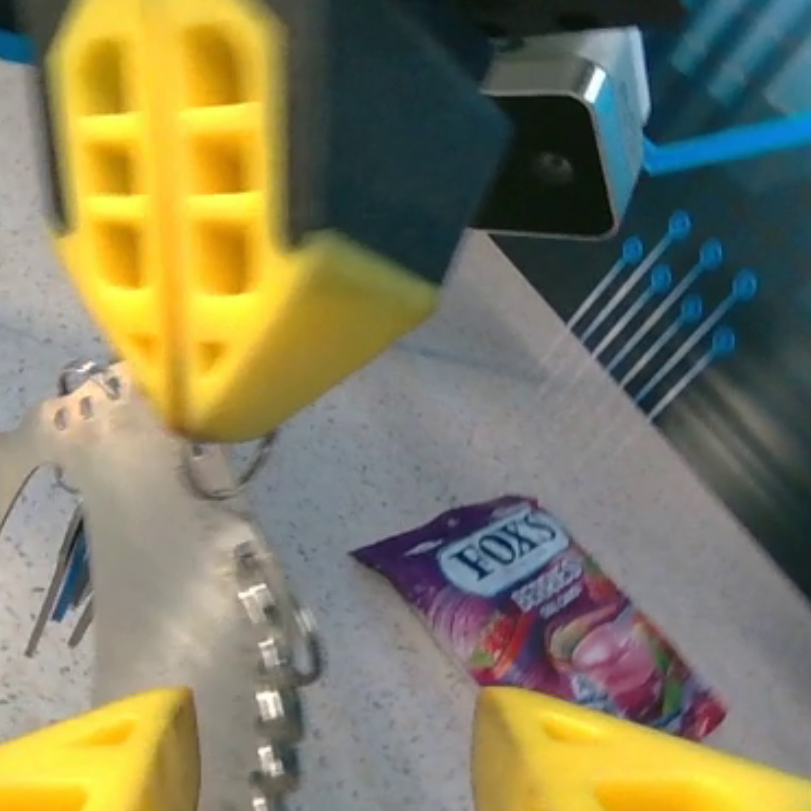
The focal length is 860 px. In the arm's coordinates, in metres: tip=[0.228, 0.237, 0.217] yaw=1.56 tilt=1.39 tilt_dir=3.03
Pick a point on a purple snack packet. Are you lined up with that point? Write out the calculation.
Purple snack packet: at (510, 595)
Where the gripper would land if lowered straight down: below the picture
Gap right in the picture ~ 0.187 m
Gap up in the picture ~ 0.216 m
Picture right, in the arm's axes = (cos(yaw), sin(yaw)) = (cos(1.56), sin(1.56)) = (0.011, 1.000)
Picture up, in the arm's axes = (-sin(yaw), cos(yaw)) = (-1.000, 0.011)
Move = gap right * picture right + gap up * picture up = 0.187 * (0.011, 1.000) + 0.216 * (-1.000, 0.011) = (-0.214, 0.189) m
Goal = tip + move = (0.228, 0.237) + (-0.214, 0.189) = (0.014, 0.426) m
Length of the move = sqrt((-0.214)**2 + 0.189**2) = 0.286 m
Lined up (within 0.02 m)? 0.286 >= 0.02, so no
